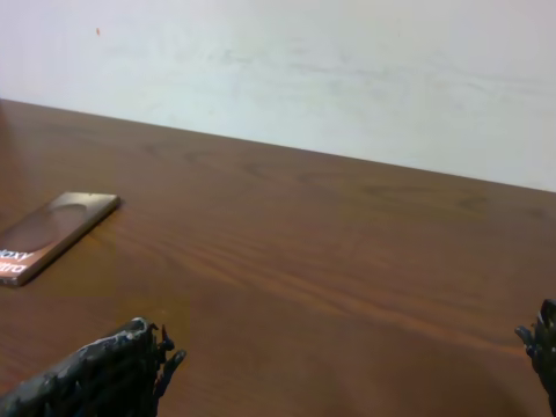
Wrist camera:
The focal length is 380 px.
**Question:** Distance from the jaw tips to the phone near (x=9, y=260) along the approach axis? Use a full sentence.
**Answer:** In the pointing direction, the distance still to close between the jaws and the phone near (x=9, y=260) is 225 millimetres.

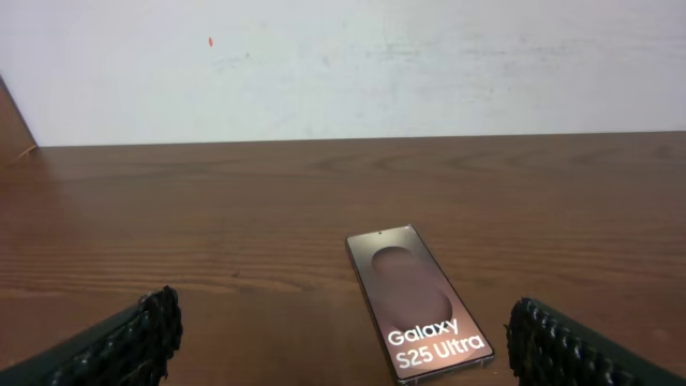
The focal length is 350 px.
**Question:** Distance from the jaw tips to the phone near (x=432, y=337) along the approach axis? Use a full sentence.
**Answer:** In the pointing direction, the distance still to close between the jaws and the phone near (x=432, y=337) is 113 millimetres.

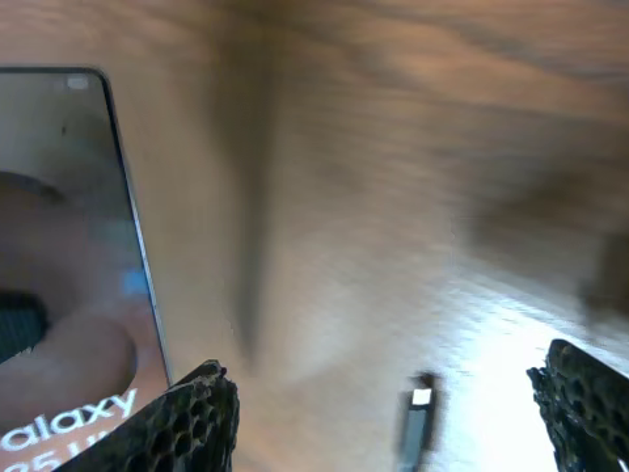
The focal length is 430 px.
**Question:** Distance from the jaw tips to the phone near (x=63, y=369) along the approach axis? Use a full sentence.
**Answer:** In the pointing direction, the distance still to close between the jaws and the phone near (x=63, y=369) is 46 millimetres.

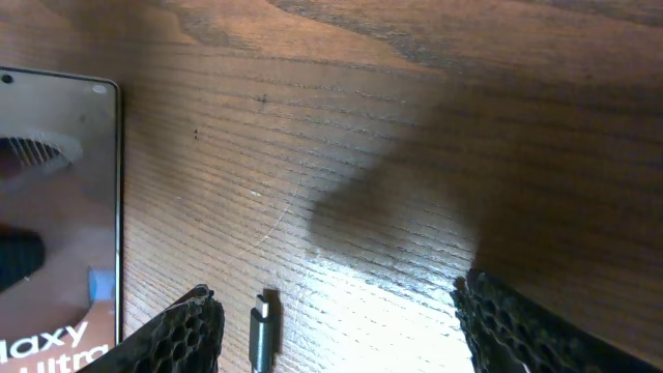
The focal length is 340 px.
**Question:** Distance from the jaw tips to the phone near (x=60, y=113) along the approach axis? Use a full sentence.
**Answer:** In the pointing direction, the distance still to close between the jaws and the phone near (x=60, y=113) is 73 millimetres.

